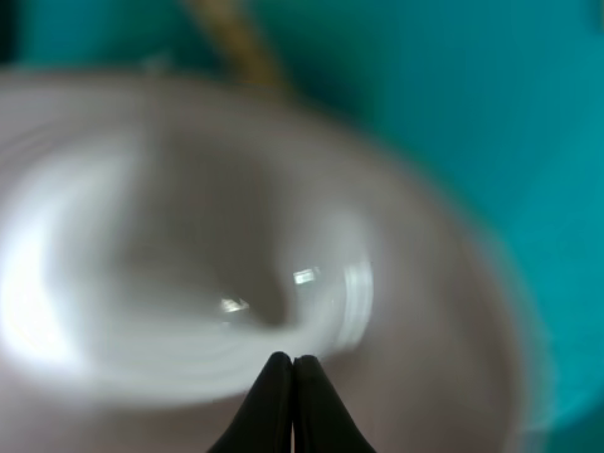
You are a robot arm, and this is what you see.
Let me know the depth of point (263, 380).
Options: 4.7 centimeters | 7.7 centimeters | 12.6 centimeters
7.7 centimeters

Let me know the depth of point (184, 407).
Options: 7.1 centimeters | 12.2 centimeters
12.2 centimeters

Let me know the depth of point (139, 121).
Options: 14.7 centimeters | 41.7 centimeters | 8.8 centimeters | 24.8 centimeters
8.8 centimeters

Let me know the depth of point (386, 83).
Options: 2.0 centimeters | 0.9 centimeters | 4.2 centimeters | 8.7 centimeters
8.7 centimeters

